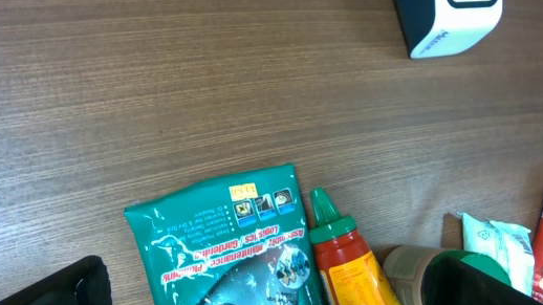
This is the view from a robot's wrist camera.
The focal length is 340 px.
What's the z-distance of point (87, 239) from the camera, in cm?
Its depth is about 25.5 centimeters.
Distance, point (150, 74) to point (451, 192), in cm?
Somewhere around 32.0 centimeters.
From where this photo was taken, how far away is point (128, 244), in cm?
Approximately 26.2 centimeters.
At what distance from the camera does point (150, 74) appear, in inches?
11.5 inches, roughly.
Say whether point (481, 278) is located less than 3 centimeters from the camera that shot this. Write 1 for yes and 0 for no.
0
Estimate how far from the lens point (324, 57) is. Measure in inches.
Looks like 13.5 inches.
